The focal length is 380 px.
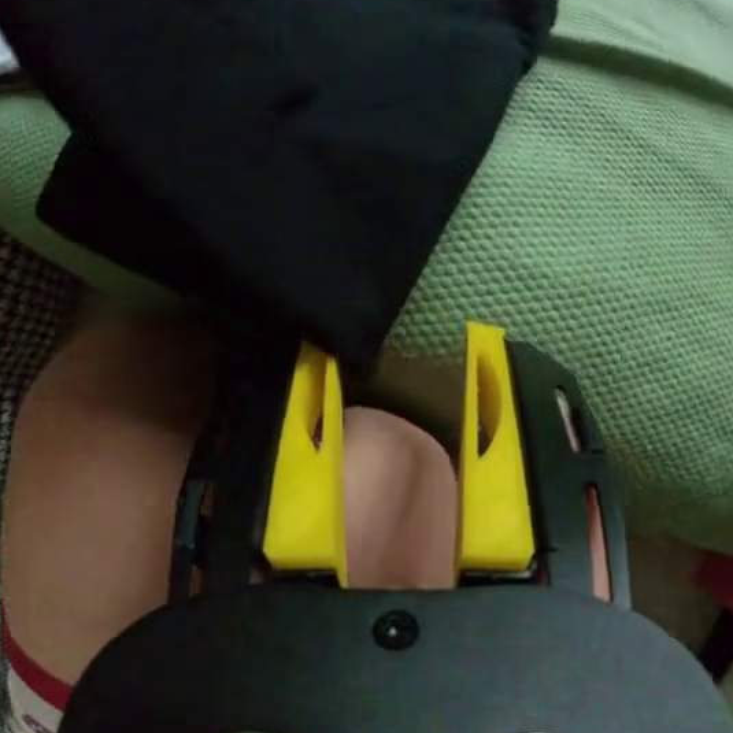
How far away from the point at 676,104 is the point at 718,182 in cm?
7.5

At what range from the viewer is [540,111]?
0.205 m

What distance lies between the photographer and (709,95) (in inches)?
7.62

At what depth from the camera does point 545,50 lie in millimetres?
200

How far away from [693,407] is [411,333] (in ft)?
0.650

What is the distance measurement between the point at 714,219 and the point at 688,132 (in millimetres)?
77

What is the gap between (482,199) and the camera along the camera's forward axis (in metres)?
0.203

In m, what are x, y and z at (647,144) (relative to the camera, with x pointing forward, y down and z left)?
(0.201, -0.161, -0.202)

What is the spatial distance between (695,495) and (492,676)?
0.281m

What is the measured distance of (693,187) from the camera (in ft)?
0.658

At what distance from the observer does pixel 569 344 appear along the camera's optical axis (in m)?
0.198

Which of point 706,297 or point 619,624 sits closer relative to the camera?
point 619,624

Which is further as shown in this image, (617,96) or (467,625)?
(617,96)

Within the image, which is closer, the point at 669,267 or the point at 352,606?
the point at 352,606

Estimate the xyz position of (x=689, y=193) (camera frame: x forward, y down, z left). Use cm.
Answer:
(20.1, -12.6, -23.9)

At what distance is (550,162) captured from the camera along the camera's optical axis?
0.668ft

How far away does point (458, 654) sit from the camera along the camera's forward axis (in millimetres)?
44

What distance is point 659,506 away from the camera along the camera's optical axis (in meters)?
0.218

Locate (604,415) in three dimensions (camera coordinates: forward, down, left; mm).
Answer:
(199, 31, -140)

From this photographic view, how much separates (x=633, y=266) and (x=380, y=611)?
0.797 ft

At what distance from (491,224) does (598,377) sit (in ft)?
0.362
